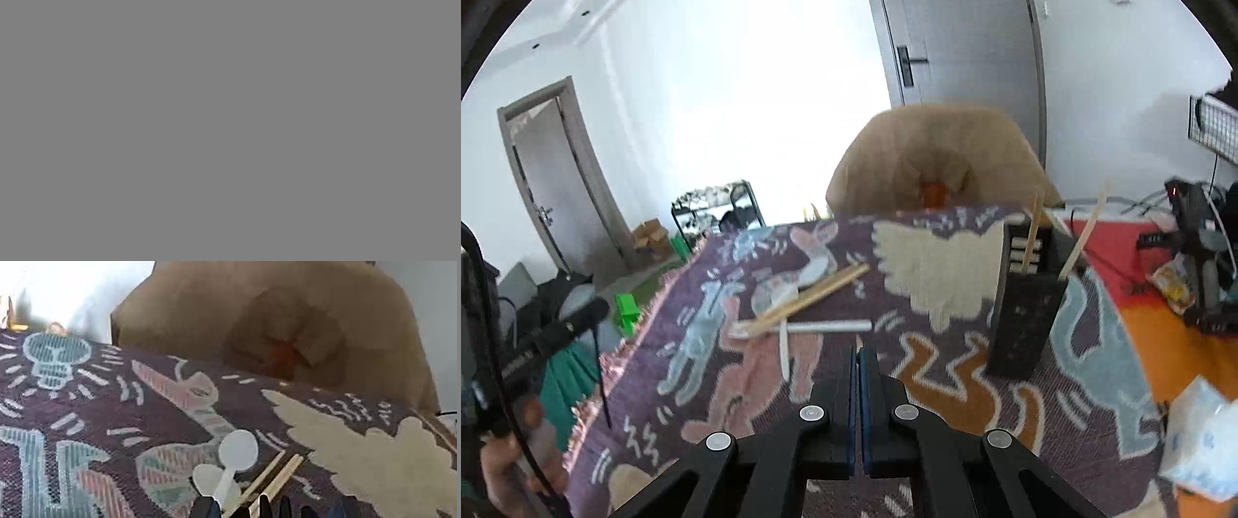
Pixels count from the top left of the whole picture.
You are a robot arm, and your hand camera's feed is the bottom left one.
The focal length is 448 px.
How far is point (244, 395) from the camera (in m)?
0.53
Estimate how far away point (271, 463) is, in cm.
42.1
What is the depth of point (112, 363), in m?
0.48
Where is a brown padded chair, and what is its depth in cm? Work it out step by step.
Position in the image: (270, 303)
Edges: (150, 275), (420, 337)
Span in the image = √((420 − 150)² + (337 − 275)²) = 277 px
Actual span ≈ 49.1 cm
Depth = focal length × actual span / span in the image = 448 × 49.1 / 277 = 79.4 cm
